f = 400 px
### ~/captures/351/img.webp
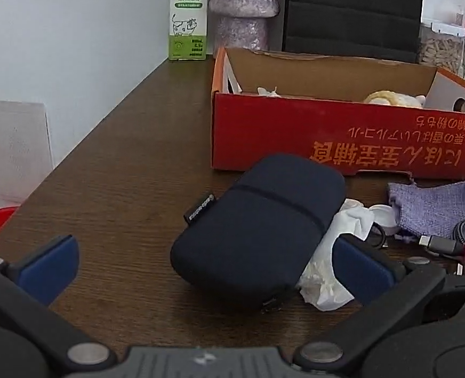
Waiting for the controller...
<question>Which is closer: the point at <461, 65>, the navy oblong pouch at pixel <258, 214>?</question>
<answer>The navy oblong pouch at pixel <258, 214>.</answer>
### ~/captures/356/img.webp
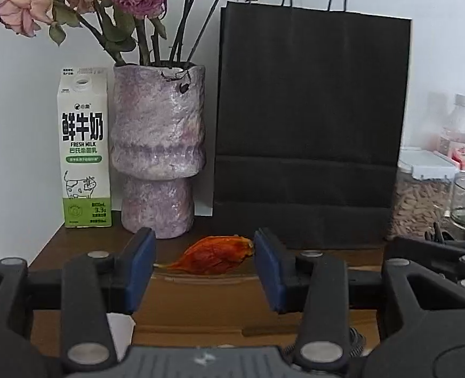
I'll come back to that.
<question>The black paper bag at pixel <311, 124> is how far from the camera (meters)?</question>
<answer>0.517 m.</answer>
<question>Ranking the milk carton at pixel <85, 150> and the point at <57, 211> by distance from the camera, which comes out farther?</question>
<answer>The point at <57, 211>.</answer>
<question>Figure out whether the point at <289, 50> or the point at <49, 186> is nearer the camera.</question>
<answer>The point at <289, 50>.</answer>
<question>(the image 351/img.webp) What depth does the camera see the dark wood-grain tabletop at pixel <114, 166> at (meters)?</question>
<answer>0.361 m.</answer>
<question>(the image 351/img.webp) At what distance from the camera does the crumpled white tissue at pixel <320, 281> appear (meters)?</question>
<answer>0.218 m.</answer>
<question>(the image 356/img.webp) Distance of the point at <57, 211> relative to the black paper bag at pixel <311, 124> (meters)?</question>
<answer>0.465 m.</answer>
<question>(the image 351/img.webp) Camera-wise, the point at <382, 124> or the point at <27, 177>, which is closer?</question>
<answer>The point at <382, 124>.</answer>
